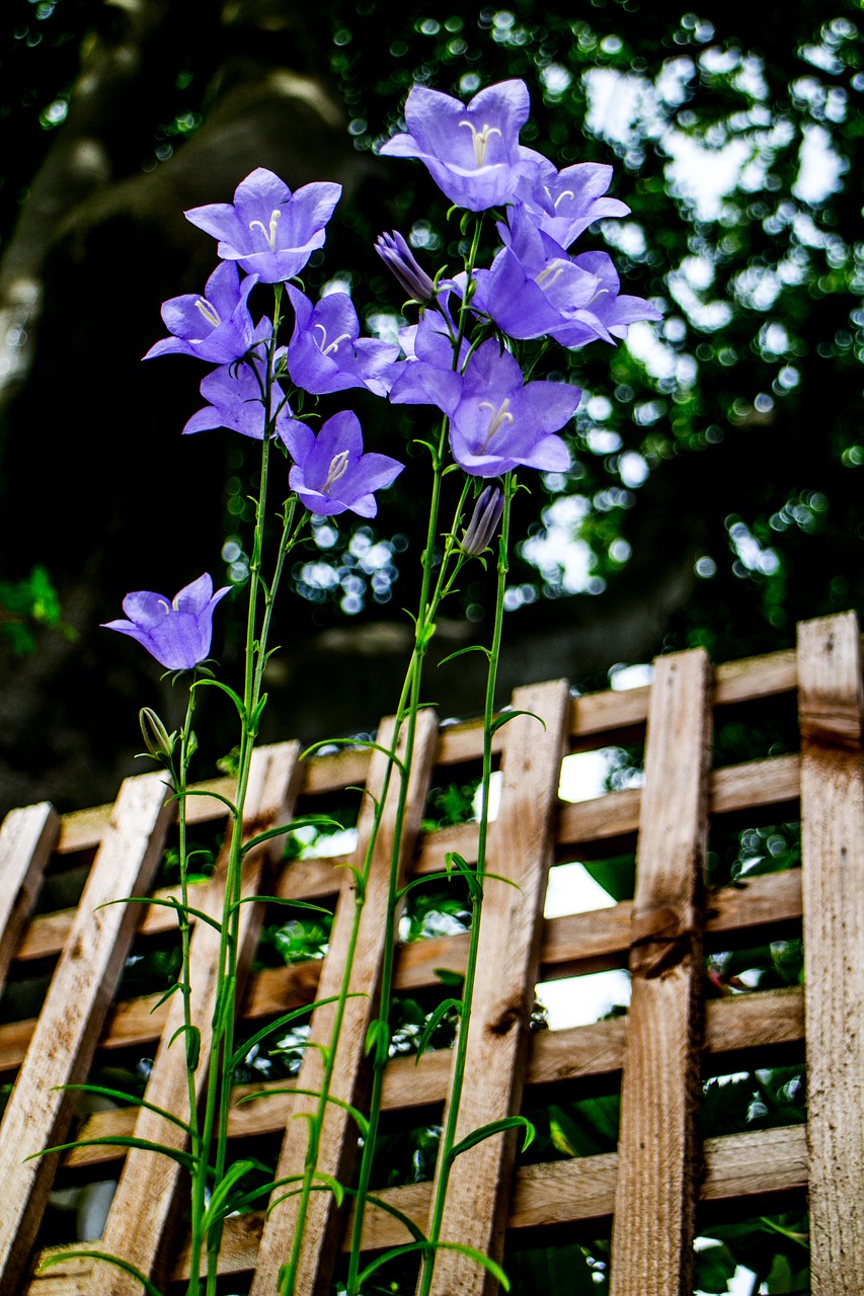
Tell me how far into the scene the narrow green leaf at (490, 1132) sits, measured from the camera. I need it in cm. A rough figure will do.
78
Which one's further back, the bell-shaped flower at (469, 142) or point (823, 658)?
point (823, 658)
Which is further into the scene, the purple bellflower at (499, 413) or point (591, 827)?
point (591, 827)
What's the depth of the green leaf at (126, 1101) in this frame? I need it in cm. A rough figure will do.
84
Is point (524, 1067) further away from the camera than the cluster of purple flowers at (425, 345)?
Yes
